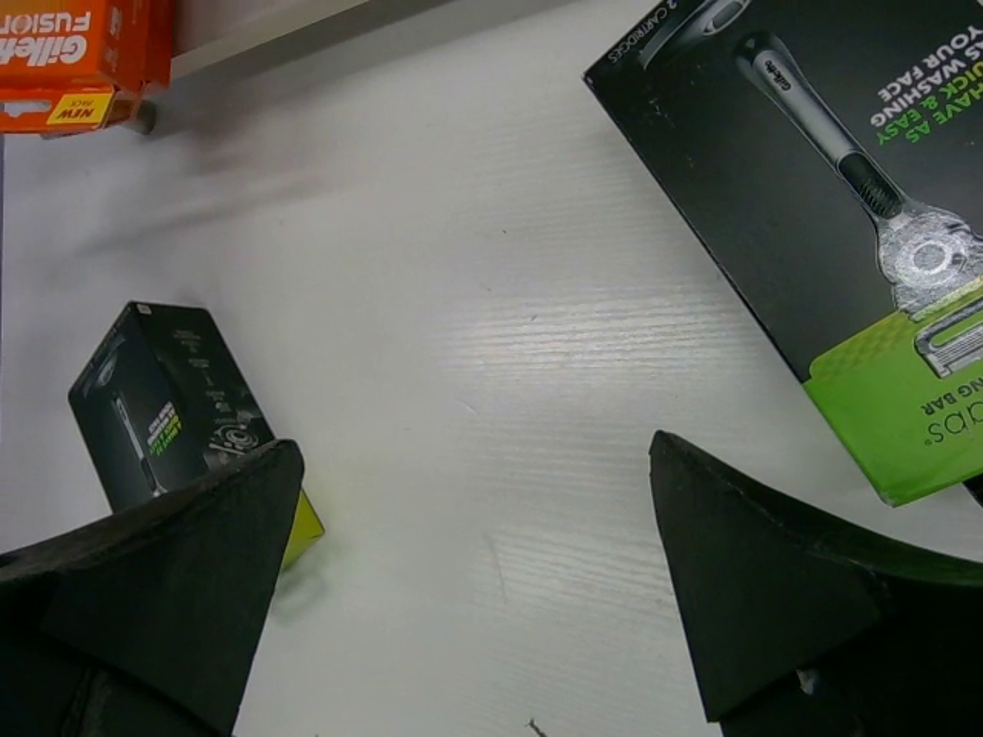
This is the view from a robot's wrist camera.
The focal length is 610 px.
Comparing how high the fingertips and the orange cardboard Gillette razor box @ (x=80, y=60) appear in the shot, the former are lower.
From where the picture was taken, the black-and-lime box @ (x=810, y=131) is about 18.7 cm away.
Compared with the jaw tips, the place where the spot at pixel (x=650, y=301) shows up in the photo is higher.
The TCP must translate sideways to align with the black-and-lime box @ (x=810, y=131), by 10.4 cm to the right.
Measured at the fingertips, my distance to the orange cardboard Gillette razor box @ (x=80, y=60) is 29.0 cm.
